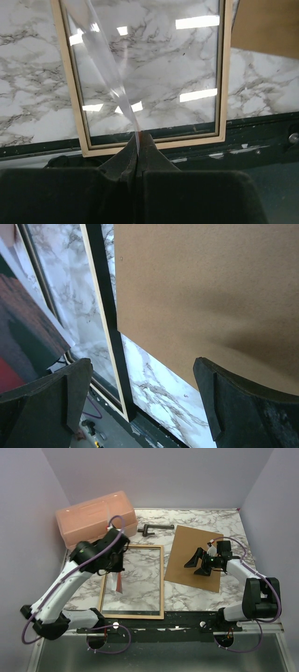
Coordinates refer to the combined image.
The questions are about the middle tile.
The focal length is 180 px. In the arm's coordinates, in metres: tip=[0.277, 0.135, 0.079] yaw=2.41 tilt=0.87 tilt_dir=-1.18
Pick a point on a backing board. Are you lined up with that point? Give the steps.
Backing board: at (209, 294)
Where the gripper would land if lowered straight down: (191, 333)
Error right in the picture ≈ 0.014 m
Error up in the picture ≈ 0.045 m
Picture right, in the arm's axes = (cos(yaw), sin(yaw)) = (cos(2.41), sin(2.41)) = (-0.744, 0.668)
Picture up, in the arm's axes = (-sin(yaw), cos(yaw)) = (-0.668, -0.744)
Move = error right × picture right + error up × picture up = 0.014 × (-0.744, 0.668) + 0.045 × (-0.668, -0.744) = (-0.040, -0.024) m
Target = tip + move = (0.277, 0.135) + (-0.040, -0.024) = (0.237, 0.111) m
Length of the move = √((-0.040)² + (-0.024)²) = 0.047 m
Lined up (within 0.02 m)? 0.047 ≥ 0.02, so no
